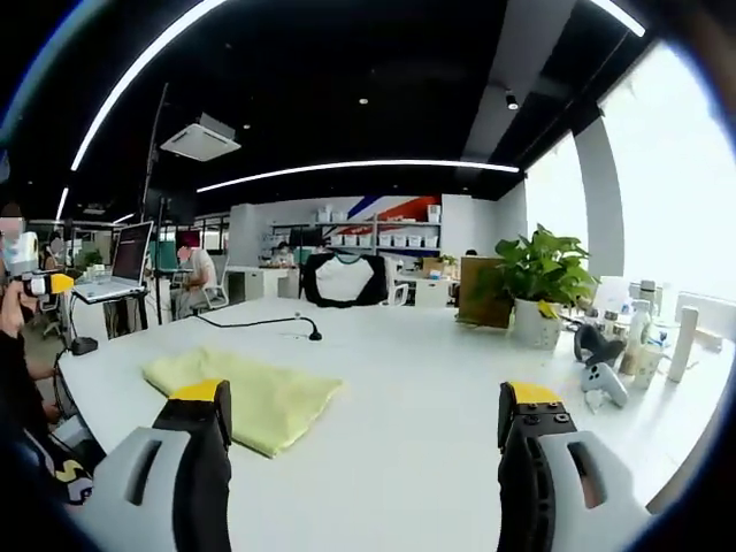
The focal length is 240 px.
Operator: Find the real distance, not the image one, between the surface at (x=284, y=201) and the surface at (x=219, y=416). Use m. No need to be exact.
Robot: 6.5 metres
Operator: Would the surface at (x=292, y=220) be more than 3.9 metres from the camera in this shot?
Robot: yes
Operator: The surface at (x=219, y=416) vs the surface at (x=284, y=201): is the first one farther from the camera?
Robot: no
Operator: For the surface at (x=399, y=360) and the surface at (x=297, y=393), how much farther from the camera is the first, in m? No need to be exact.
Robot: 0.2 metres
